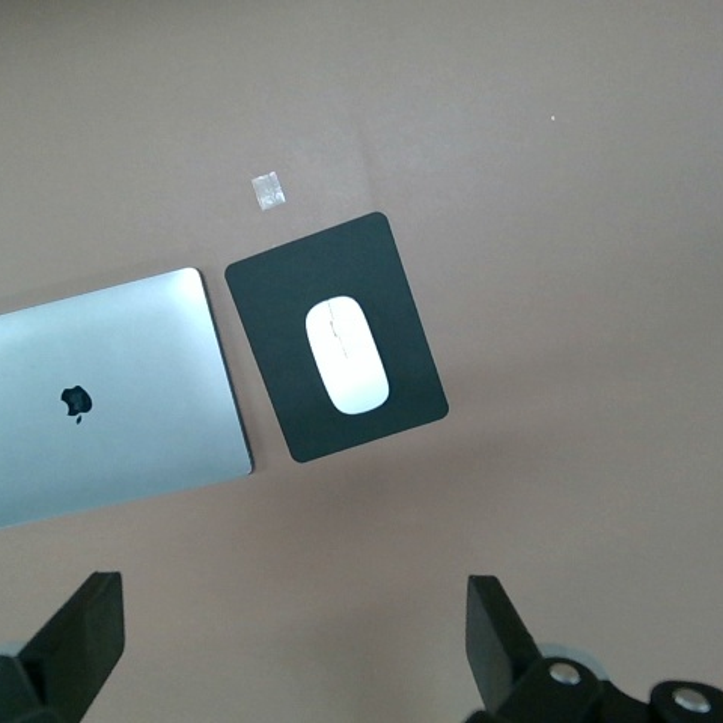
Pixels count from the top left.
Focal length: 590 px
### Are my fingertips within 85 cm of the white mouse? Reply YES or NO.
YES

